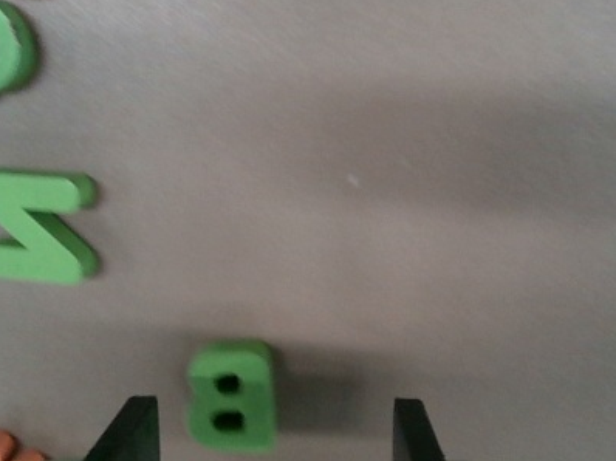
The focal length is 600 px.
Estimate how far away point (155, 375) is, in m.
0.179
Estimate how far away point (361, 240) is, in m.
0.162
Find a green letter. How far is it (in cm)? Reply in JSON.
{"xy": [47, 252], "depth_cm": 16.3}
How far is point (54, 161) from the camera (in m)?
0.164
